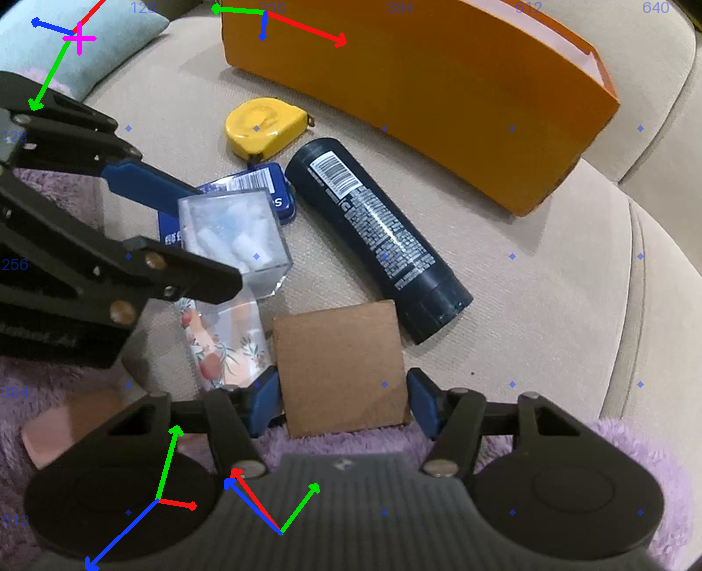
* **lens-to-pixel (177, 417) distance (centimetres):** 7.6
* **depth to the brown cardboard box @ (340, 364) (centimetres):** 12.3
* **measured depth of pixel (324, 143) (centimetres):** 17.5
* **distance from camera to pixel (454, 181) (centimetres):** 22.2
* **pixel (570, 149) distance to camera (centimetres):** 14.8
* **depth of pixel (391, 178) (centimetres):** 21.6
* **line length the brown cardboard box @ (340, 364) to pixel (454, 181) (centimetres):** 16.9
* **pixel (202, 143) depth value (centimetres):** 21.9
